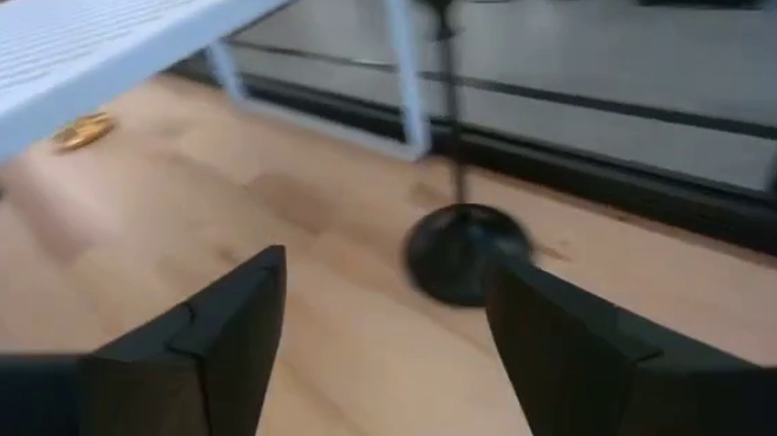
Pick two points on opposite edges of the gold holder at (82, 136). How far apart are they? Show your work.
True span ≈ 6.4 cm
Edges: (54, 143), (111, 119)
Span in pixels = √((111 − 54)² + (143 − 119)²) = 62 px
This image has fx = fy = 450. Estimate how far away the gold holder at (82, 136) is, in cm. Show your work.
Depth = focal length × true span / span in pixels = 450 × 6.4 / 62 = 46.5 cm
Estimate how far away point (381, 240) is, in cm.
27.3
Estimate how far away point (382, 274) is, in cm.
25.2
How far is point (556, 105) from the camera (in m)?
1.73
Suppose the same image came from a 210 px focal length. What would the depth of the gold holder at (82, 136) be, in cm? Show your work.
Depth = focal length × true span / span in pixels = 210 × 6.4 / 62 = 21.7 cm
